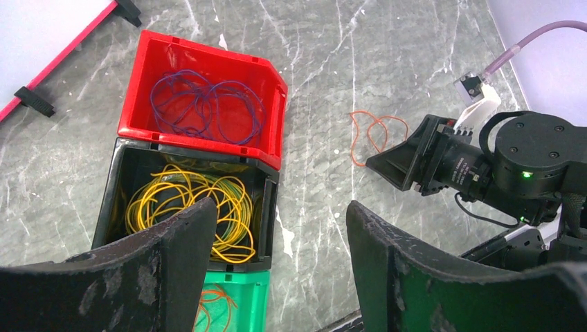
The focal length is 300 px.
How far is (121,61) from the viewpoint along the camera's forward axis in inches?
14.74

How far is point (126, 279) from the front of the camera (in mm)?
68

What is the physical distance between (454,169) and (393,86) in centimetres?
22.0

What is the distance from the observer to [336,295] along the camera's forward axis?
0.41m

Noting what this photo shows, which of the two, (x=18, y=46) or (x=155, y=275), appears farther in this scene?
(x=18, y=46)

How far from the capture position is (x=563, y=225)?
28.2cm

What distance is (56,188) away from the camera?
32.7 cm

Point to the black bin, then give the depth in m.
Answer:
[272,208], 0.364 m

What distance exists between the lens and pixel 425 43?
56.2 centimetres

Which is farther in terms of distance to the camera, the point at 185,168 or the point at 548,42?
the point at 548,42

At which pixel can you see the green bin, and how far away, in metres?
[246, 304], 0.351 metres

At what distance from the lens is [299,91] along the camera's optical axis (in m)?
0.45

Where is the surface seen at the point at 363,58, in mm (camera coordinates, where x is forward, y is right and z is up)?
(506, 120, 186)

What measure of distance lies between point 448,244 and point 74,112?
1.861 ft

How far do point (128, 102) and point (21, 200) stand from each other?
0.534 feet

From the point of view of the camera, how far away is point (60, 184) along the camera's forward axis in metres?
0.33

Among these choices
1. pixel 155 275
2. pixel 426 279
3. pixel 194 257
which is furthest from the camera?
pixel 194 257

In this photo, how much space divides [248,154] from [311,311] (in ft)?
0.75

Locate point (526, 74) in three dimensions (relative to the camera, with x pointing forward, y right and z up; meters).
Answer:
(0.672, 0.532, 0.213)

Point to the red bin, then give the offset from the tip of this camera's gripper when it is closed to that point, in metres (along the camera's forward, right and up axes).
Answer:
[201,142], offset (0.160, -0.088, 0.044)
